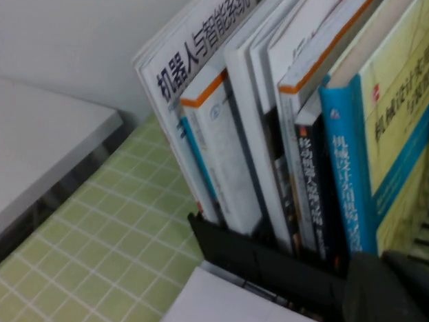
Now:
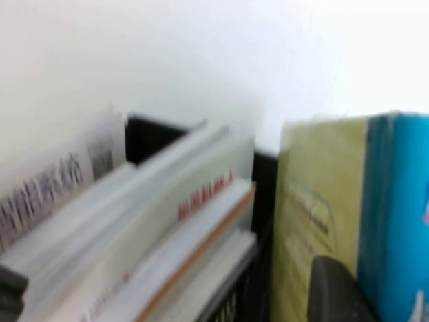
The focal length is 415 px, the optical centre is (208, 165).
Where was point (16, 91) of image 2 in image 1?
out of view
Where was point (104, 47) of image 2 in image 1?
out of view
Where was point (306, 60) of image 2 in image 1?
out of view
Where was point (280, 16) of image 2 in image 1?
out of view
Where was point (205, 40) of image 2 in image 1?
out of view
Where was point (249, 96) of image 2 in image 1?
out of view
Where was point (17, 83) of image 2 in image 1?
out of view
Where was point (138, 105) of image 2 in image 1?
out of view
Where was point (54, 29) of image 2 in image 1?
out of view
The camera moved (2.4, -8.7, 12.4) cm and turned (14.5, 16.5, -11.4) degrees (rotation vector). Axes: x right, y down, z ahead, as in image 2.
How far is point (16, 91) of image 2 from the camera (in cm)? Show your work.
Same point in image 1: out of view, so can't triangulate
Depth ≈ 44.6 cm
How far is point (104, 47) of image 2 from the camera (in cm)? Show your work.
Same point in image 1: out of view, so can't triangulate
Depth ≈ 47.8 cm
